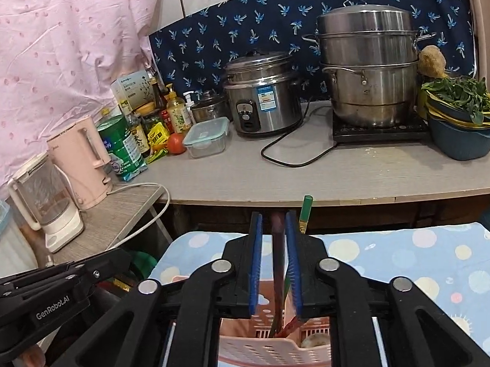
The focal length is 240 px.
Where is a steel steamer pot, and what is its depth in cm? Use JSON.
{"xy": [262, 85], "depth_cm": 69.3}
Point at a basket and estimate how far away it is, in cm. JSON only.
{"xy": [244, 346], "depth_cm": 17.4}
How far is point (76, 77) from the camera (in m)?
0.621
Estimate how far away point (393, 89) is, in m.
0.530
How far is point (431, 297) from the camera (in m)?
0.253
